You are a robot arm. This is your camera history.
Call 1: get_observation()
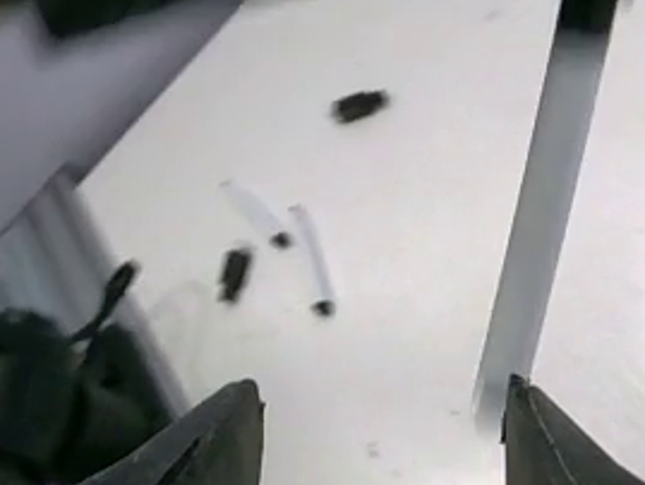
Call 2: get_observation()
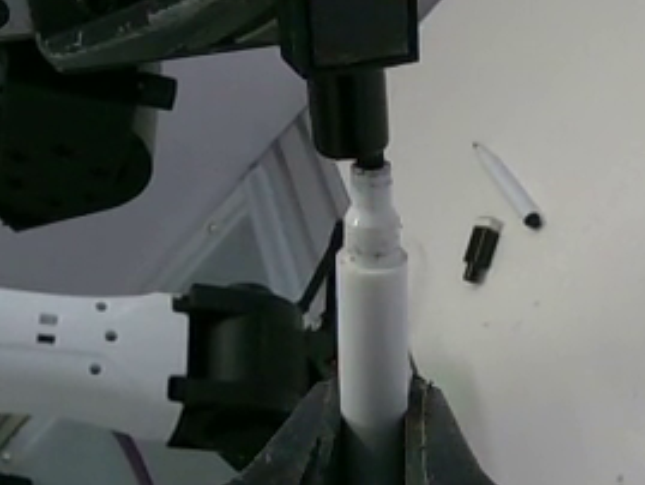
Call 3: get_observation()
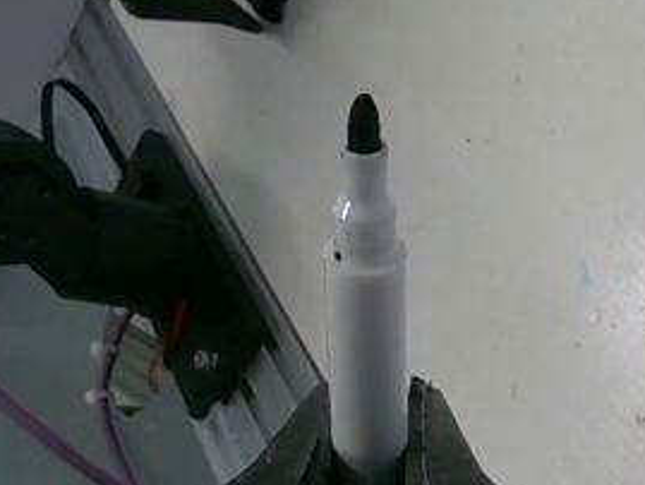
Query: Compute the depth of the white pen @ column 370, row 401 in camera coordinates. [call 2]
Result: 0.123 m
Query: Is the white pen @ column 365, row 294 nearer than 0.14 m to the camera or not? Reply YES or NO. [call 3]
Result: YES
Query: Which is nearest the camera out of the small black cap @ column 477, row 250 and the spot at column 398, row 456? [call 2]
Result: the spot at column 398, row 456
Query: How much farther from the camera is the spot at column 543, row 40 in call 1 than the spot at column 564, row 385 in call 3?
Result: 0.226 m
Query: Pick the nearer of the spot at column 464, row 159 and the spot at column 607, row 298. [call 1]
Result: the spot at column 607, row 298
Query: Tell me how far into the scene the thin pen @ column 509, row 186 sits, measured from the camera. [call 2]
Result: 0.565 m
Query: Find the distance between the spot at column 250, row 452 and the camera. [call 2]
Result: 0.485 m
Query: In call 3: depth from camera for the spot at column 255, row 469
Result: 0.106 m
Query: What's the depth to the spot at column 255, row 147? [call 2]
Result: 0.784 m
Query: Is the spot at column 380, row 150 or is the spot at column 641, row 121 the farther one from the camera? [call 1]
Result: the spot at column 380, row 150
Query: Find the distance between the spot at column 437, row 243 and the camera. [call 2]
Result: 0.600 m
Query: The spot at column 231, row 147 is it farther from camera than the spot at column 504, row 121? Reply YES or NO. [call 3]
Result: YES
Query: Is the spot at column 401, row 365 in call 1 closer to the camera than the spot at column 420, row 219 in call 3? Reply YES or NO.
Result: NO
